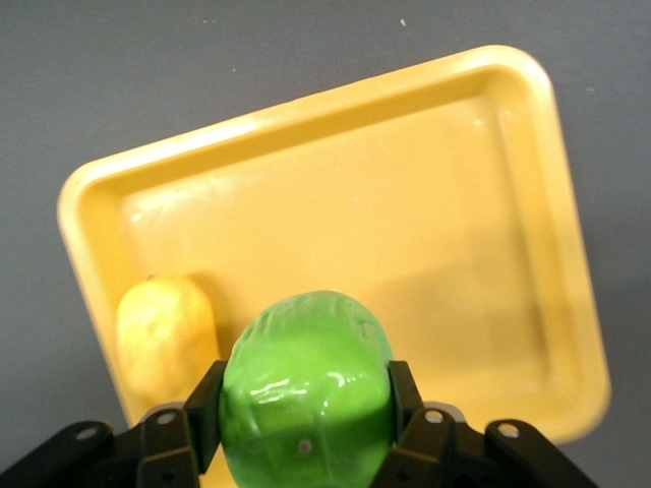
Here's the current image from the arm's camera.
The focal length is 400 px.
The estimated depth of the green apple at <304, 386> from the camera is 120 mm.
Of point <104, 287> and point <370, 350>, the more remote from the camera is point <104, 287>.
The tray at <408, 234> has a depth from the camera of 277 mm.
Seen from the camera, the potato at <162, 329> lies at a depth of 242 mm.
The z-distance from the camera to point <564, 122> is 266 mm.
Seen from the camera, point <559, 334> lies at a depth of 268 mm.
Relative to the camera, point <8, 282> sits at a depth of 299 mm.
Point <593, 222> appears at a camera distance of 273 mm.
